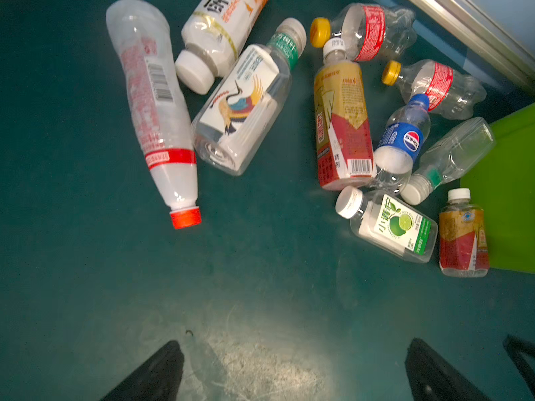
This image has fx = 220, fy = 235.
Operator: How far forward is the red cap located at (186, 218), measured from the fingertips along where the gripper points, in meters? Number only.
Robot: 0.155
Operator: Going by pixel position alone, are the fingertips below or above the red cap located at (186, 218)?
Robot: below
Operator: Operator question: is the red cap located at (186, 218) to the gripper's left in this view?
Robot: yes
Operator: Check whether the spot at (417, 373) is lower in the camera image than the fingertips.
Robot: yes
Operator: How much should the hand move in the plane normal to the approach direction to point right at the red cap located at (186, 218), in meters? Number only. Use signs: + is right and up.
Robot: -0.114, -0.025
